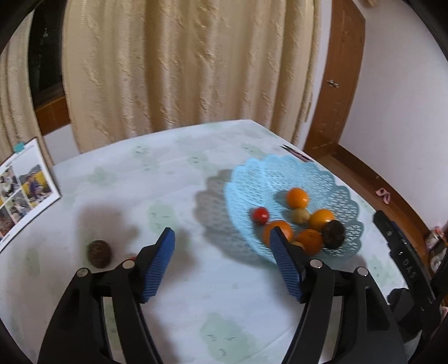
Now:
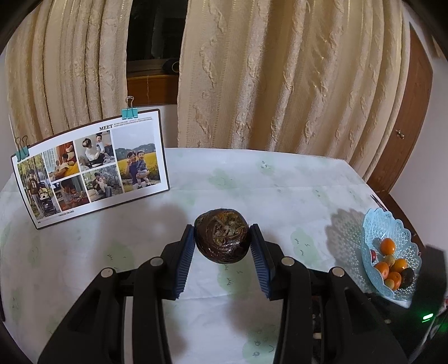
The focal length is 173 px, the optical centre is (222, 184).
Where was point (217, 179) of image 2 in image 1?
[94, 176]
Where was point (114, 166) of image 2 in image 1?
[20, 190]
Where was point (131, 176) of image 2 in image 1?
[33, 194]
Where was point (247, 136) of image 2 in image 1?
[149, 127]
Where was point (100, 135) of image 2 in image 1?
[7, 171]
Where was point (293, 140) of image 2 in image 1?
[193, 116]
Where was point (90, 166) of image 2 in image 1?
[8, 195]
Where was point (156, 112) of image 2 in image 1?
[35, 139]
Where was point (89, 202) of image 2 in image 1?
[15, 223]
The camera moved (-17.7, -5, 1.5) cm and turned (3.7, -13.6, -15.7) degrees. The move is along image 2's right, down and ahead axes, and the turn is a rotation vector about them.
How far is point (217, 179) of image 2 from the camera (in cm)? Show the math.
In image 1: (94, 176)
Lens distortion: too large to triangulate
Depth: about 34.1 cm
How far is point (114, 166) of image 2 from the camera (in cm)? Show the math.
In image 1: (20, 190)
Lens distortion: too large to triangulate
Depth: about 23.3 cm
